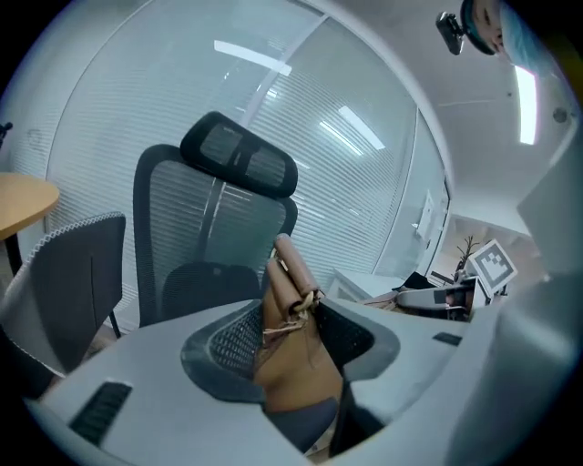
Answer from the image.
the spot at (191, 192) camera depth (cm) = 31
closer to camera (the spot at (241, 260) vs the spot at (357, 159)) = spot at (241, 260)
the spot at (368, 262) z distance from camera (cm) = 90
the spot at (375, 136) depth value (cm) = 66
the spot at (414, 269) depth estimate (cm) = 142
camera-to-spot at (192, 273) distance (cm) = 32
spatial distance the spot at (368, 262) to the spot at (357, 159) (cm) = 68
